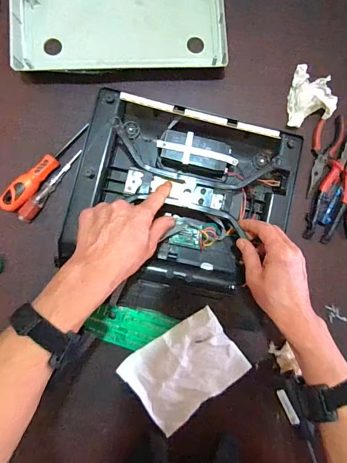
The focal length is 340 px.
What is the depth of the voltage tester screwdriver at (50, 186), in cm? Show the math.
Opposite edges: (82, 152), (18, 219)
Actual size across the line of sight ≈ 14.6 cm
Size in the image = sqrt((82 - 18)^2 + (219 - 152)^2) = 93 px
Depth = focal length * actual size / size in the image = 340 * 14.6 / 93 = 53.4 cm
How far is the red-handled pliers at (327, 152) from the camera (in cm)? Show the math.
Opposite edges: (322, 118), (310, 198)
Actual size across the line of sight ≈ 14.2 cm
Size in the image = sqrt((322 - 310)^2 + (198 - 118)^2) = 81 px
Depth = focal length * actual size / size in the image = 340 * 14.2 / 81 = 59.6 cm
